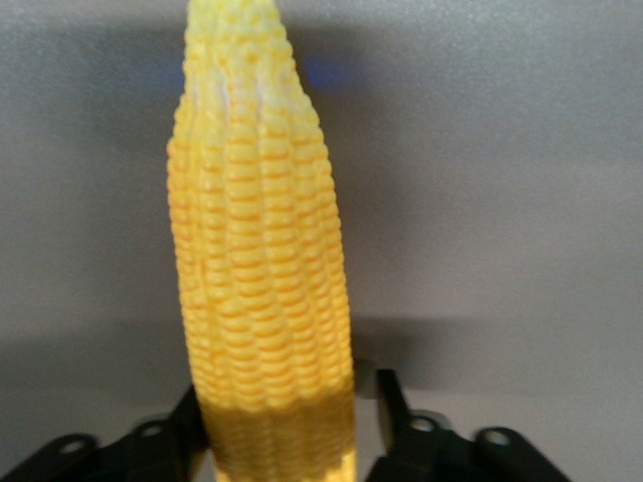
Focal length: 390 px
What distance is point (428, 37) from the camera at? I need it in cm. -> About 10.1 cm from the camera.
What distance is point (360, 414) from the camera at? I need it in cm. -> About 16.6 cm from the camera.
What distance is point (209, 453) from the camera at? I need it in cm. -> About 13.4 cm from the camera.
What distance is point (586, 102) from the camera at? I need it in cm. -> About 10.7 cm from the camera.
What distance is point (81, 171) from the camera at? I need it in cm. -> About 12.1 cm from the camera.
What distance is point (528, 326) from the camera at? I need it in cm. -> About 14.2 cm from the camera.
